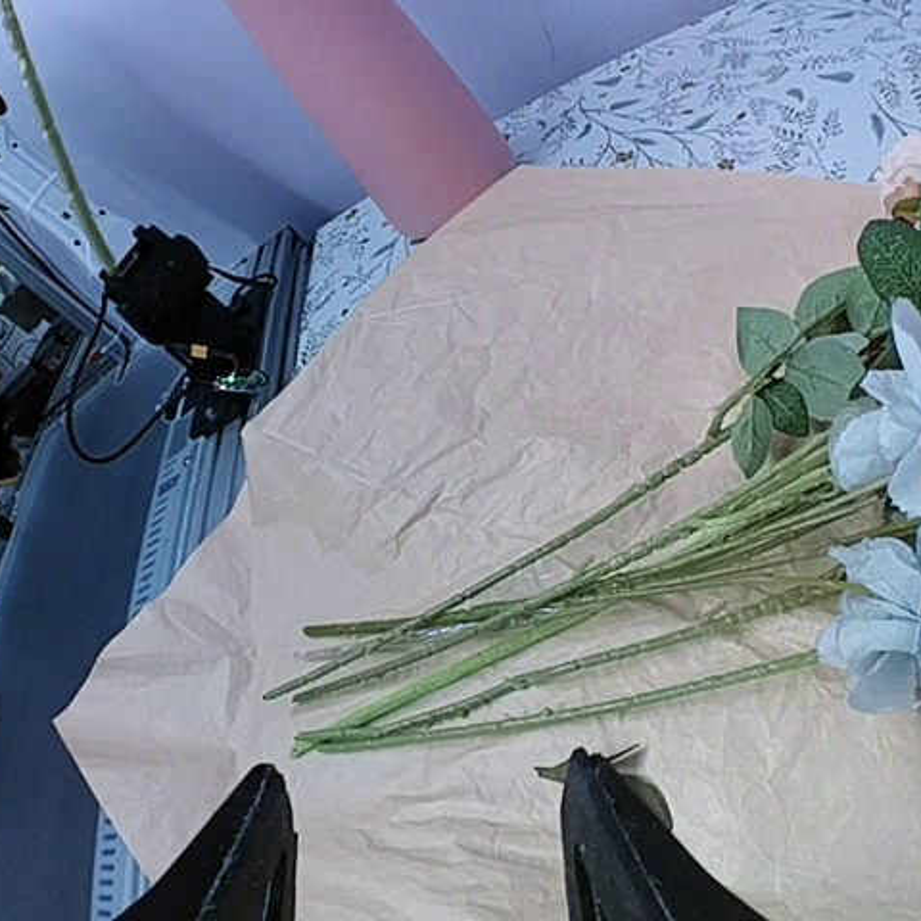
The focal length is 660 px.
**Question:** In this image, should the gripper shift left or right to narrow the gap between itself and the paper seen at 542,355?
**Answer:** right

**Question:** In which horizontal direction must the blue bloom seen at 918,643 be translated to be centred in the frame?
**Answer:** left

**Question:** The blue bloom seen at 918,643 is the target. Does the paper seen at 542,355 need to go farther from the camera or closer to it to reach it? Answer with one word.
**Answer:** closer

